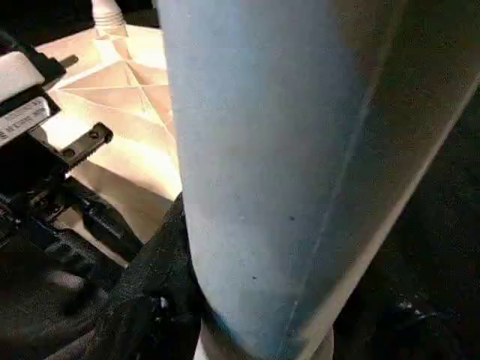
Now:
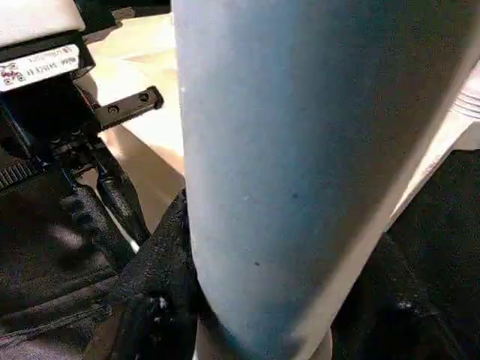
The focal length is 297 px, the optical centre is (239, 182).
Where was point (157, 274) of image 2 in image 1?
on the gripper
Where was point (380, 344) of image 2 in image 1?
on the gripper
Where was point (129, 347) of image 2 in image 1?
on the gripper
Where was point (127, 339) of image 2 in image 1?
on the gripper
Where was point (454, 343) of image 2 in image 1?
on the gripper
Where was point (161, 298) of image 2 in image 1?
on the gripper
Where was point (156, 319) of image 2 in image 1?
on the gripper
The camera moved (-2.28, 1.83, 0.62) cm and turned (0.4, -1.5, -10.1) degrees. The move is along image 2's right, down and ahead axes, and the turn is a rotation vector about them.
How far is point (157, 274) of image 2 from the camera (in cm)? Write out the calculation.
Match in image 1: it moves with the camera, so can't triangulate
Depth by eye ≈ 6.6 cm
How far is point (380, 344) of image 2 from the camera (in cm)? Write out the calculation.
Match in image 1: it moves with the camera, so can't triangulate
Depth by eye ≈ 6.6 cm
